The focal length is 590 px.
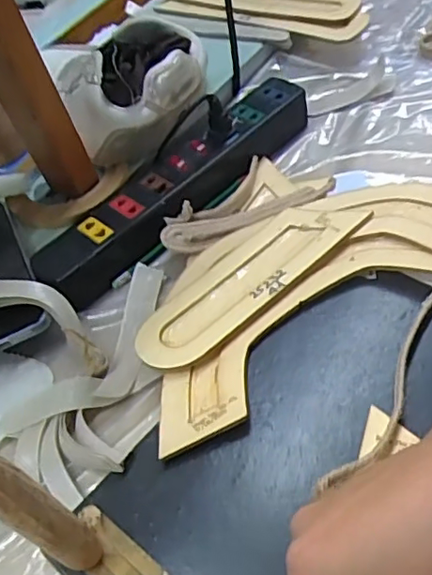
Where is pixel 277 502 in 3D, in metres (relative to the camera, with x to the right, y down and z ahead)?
(0.038, 0.132, 0.349)

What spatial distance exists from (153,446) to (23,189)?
0.956 feet

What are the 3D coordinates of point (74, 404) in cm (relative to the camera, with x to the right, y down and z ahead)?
(-10.1, 8.5, 42.2)

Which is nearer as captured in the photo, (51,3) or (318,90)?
(318,90)

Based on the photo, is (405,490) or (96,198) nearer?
(405,490)

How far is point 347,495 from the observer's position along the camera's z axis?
0.258 meters

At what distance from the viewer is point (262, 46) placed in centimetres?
66.9

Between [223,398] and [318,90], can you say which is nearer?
[223,398]

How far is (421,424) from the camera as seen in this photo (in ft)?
1.158

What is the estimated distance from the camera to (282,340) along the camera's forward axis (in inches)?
16.27

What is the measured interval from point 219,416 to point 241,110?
0.320 m

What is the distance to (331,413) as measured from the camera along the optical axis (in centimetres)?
37.5

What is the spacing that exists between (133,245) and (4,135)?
6.98 inches

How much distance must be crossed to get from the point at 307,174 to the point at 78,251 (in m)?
0.217

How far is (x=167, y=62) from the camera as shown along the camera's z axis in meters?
0.540

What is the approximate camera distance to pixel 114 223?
0.515m

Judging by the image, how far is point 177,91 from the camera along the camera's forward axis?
1.841 ft

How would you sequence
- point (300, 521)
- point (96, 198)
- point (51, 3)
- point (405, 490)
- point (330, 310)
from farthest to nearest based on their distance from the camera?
1. point (51, 3)
2. point (96, 198)
3. point (330, 310)
4. point (300, 521)
5. point (405, 490)

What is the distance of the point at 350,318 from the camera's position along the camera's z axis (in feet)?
1.371

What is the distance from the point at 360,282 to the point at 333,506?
213 mm

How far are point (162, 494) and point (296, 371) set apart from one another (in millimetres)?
121

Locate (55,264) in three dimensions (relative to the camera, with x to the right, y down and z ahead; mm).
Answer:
(-129, -17, 492)

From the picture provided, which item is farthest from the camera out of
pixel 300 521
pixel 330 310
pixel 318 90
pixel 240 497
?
pixel 318 90
